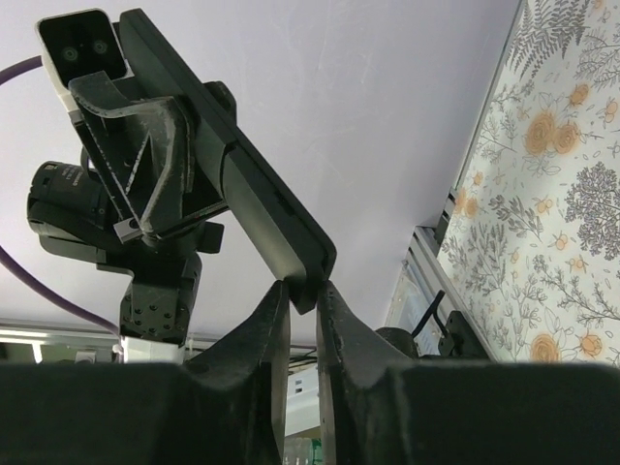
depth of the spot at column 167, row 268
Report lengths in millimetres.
329 mm

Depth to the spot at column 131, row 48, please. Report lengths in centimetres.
19.1 cm

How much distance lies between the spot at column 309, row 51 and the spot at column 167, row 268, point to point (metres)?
0.393 m

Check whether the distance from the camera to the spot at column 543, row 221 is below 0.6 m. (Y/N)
Y

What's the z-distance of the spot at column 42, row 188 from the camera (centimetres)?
28.9 cm

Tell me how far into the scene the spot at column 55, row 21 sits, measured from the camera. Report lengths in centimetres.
24.8 cm

